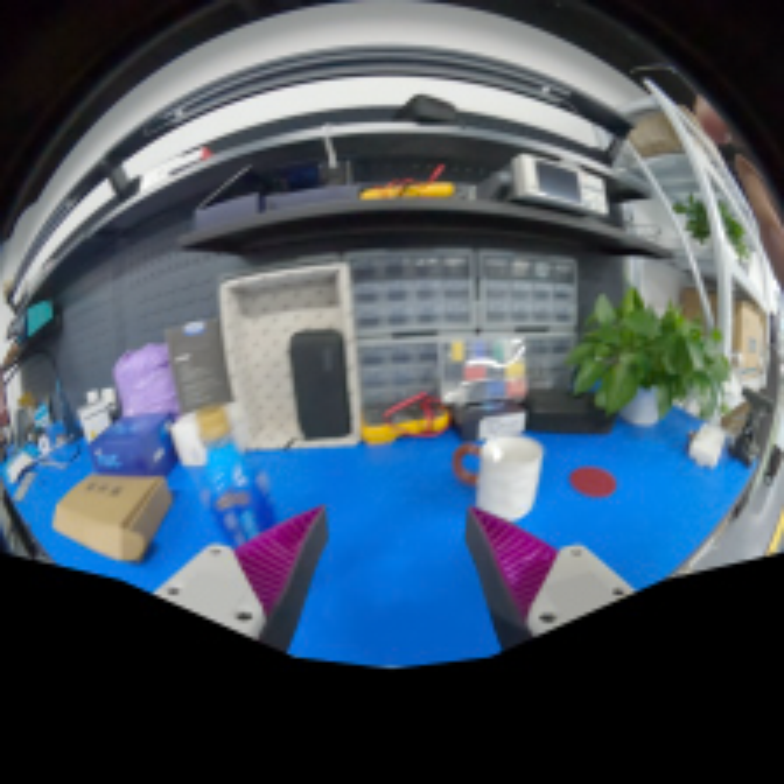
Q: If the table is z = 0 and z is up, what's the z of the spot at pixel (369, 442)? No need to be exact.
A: ~0 inches
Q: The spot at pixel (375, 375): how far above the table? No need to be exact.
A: ~4 inches
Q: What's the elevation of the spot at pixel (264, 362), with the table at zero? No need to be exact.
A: ~7 inches
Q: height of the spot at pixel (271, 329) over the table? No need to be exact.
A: ~9 inches
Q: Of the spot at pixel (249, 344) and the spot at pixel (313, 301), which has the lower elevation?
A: The spot at pixel (249, 344)
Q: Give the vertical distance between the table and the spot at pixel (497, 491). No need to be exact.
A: ~2 inches
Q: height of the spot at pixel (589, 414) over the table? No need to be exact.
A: ~2 inches
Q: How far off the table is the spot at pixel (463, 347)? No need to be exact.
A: ~7 inches
